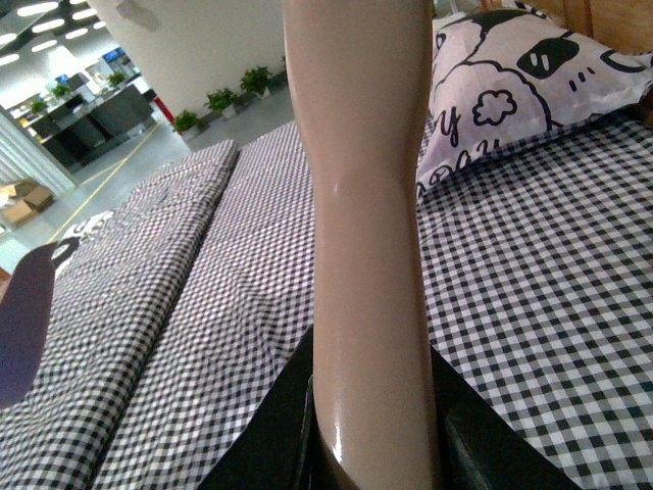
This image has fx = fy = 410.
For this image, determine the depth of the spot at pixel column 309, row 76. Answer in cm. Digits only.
10.1

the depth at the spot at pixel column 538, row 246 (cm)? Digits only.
57.9

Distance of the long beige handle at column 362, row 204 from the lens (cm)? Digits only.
8.6

